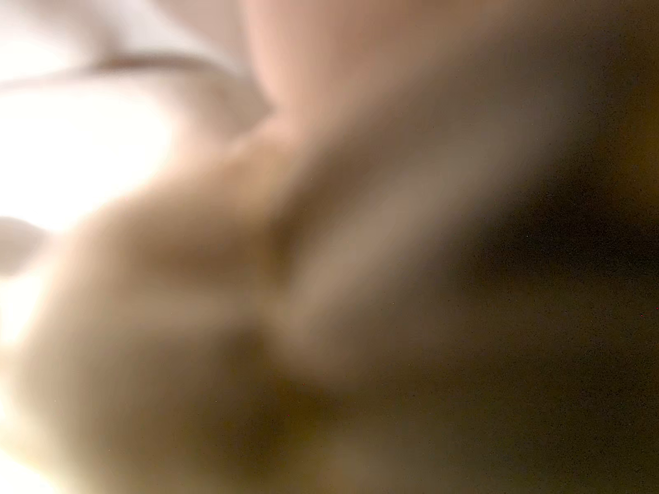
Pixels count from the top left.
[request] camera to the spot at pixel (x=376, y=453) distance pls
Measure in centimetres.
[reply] Depth: 4.5 cm.
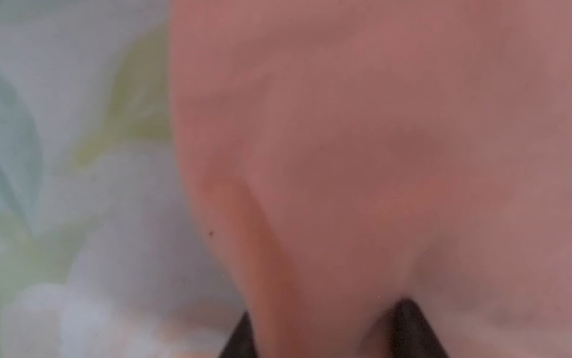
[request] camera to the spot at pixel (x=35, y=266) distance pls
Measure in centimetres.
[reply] Depth: 11.0 cm.
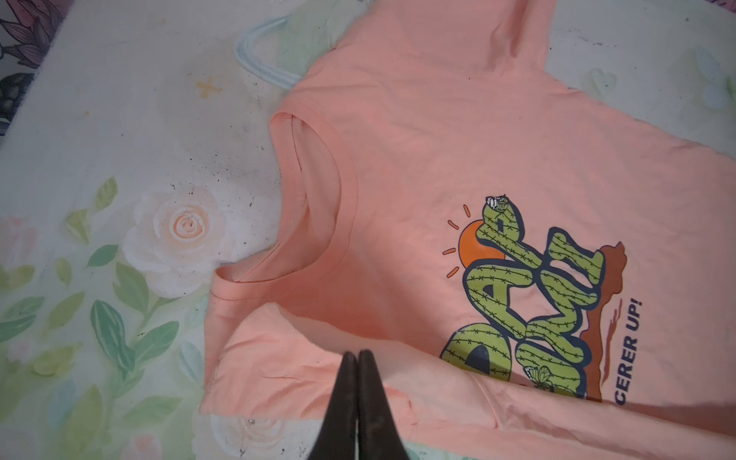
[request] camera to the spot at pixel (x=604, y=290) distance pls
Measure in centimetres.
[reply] Depth: 28.0 cm.
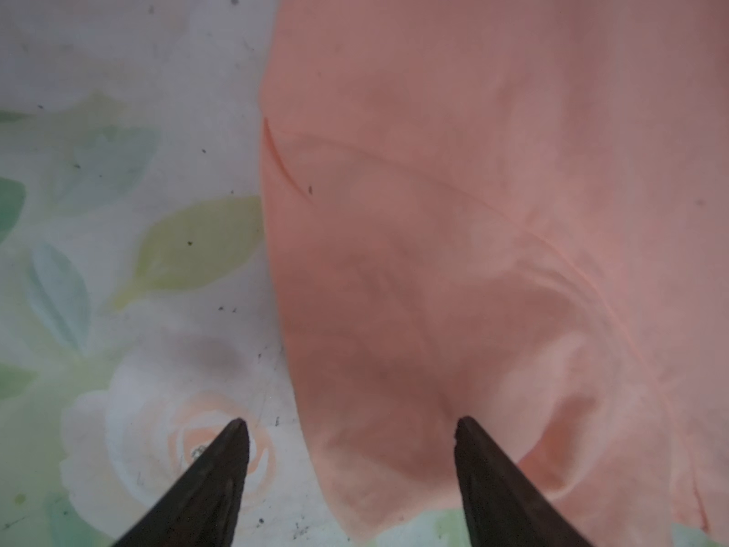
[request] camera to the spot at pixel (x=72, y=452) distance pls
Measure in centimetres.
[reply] Depth: 11.3 cm.
